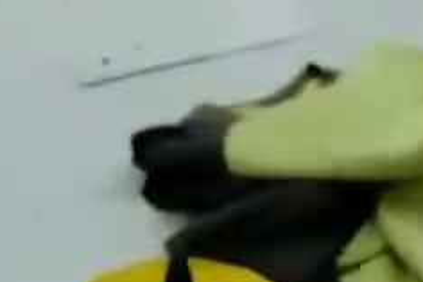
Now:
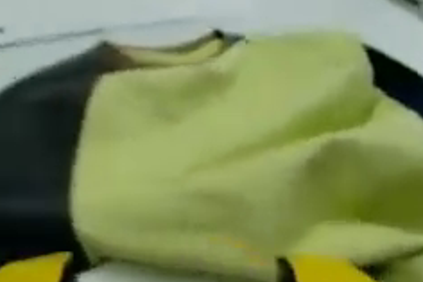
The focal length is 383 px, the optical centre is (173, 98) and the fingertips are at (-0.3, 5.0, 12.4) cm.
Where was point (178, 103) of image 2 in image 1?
[309, 138]
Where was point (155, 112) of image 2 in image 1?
[290, 154]
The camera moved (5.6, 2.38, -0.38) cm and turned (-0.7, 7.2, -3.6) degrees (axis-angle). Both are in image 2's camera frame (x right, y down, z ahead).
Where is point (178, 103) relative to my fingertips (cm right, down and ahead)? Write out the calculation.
Same point in image 1: (309, 138)
Lens distortion: too large to triangulate
Depth by eye ≈ 26.2 cm
Right of the camera = (x − centre x) × depth / focal length = (178 − 173) × 26.2 / 383 = 0.3 cm
Down from the camera = (y − centre y) × depth / focal length = (103 − 98) × 26.2 / 383 = 0.3 cm
Offset = (right, down, depth) − fingertips = (0.3, 0.3, 26.2) − (-0.3, 5.0, 12.4) = (0.6, -4.7, 13.8) cm
Between the fingers? no
